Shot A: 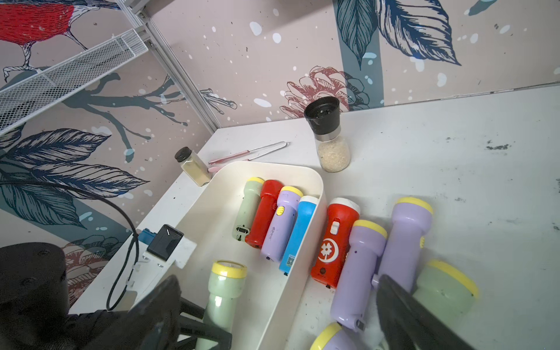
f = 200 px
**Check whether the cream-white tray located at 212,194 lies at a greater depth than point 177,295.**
Yes

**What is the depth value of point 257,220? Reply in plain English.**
Roughly 353 millimeters from the viewpoint.

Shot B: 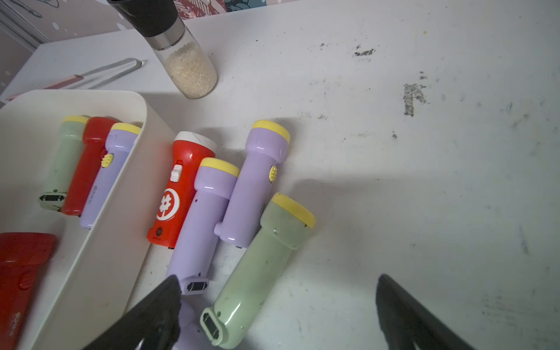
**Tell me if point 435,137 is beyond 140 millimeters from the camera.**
Yes

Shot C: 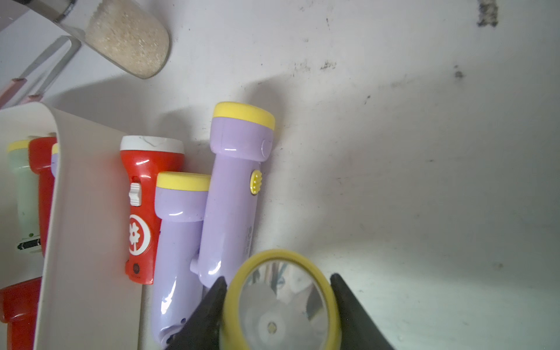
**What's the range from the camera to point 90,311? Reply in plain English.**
The camera is 147 millimeters from point 90,311.

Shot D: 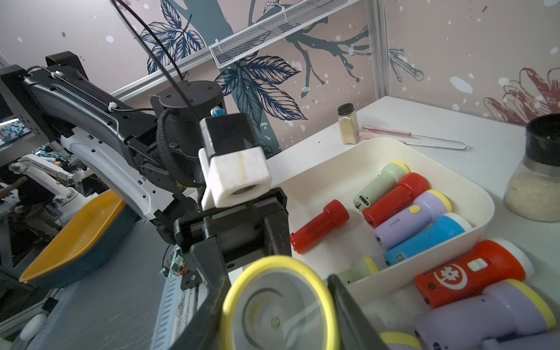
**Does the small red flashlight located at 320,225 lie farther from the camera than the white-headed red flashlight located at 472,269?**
Yes

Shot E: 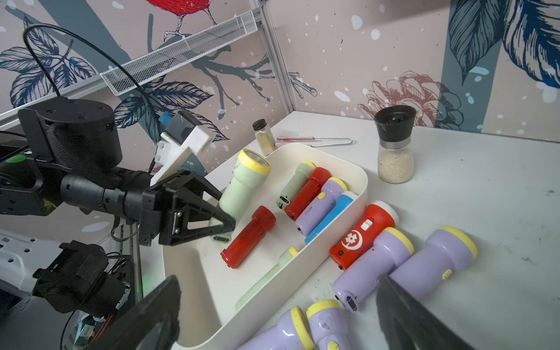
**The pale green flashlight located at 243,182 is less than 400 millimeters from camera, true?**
Yes

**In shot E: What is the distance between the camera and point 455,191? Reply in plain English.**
Looks like 336 millimeters.

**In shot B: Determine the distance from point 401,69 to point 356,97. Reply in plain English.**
About 69 millimeters.

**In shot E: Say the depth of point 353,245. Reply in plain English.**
296 millimeters, roughly.

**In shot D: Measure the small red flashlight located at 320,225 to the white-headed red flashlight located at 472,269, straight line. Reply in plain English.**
Approximately 211 millimeters.

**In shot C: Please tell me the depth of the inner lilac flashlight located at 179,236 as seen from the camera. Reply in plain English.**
The camera is 143 millimeters from the inner lilac flashlight located at 179,236.

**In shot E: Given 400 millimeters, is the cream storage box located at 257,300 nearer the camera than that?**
Yes

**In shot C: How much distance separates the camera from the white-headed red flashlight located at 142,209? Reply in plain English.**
Depth: 160 millimeters.

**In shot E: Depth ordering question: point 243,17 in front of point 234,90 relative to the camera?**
Yes

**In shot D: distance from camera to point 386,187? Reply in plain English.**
I'd say 383 millimeters.

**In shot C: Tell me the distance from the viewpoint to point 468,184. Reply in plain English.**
Point 468,184 sits about 118 millimeters away.

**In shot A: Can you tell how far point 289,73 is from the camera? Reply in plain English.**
It's 561 millimeters away.

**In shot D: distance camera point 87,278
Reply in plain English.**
That's 589 millimeters.

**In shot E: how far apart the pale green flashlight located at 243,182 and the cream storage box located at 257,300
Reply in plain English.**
Roughly 149 millimeters in a straight line.

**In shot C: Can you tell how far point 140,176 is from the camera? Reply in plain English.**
Depth: 158 millimeters.

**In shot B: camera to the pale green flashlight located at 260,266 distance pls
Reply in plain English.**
160 millimeters or so.

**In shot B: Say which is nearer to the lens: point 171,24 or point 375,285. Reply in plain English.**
Point 375,285.

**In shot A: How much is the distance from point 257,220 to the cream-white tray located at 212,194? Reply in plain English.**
Just about 131 millimeters.

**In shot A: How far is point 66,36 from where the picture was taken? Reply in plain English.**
Maybe 481 millimeters.

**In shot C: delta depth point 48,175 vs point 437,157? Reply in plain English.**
by 82 millimeters

